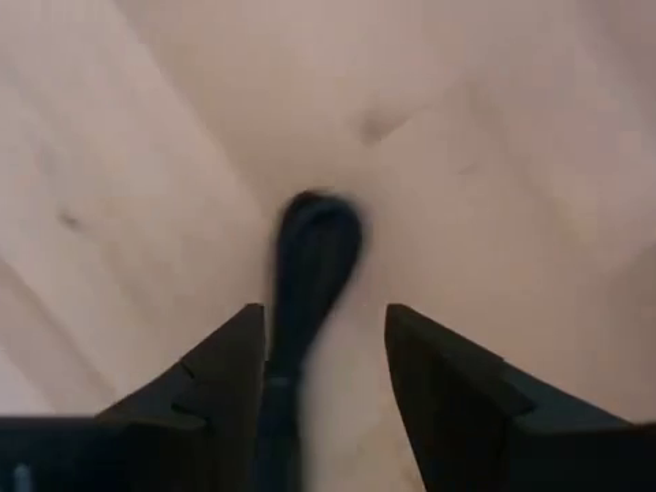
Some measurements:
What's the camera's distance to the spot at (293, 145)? About 18 cm
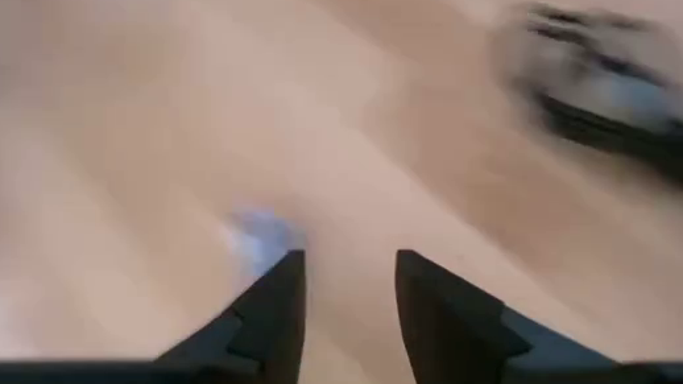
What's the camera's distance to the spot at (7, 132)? About 29 cm
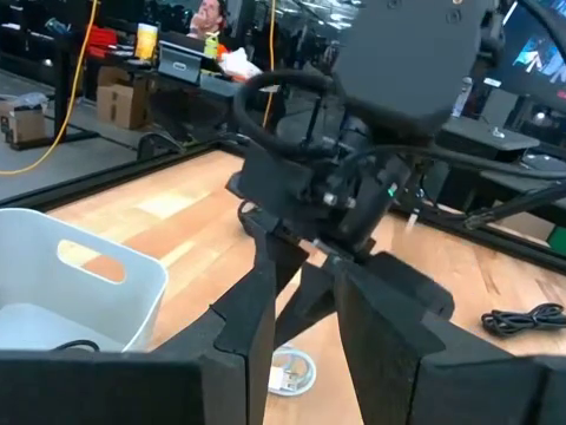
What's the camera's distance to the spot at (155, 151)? About 65 cm
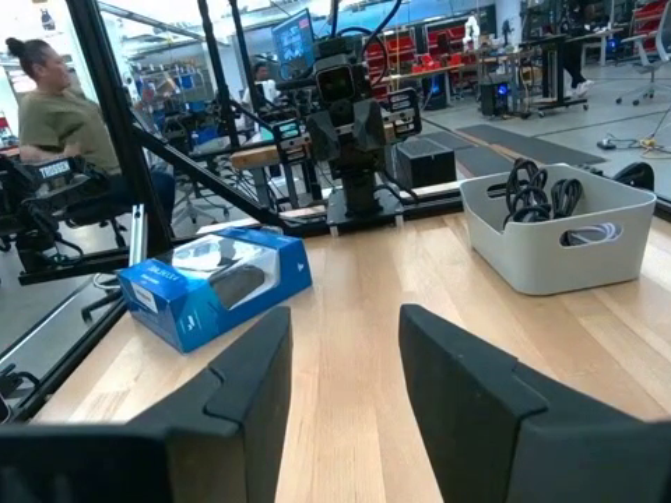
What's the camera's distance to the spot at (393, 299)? About 51 cm
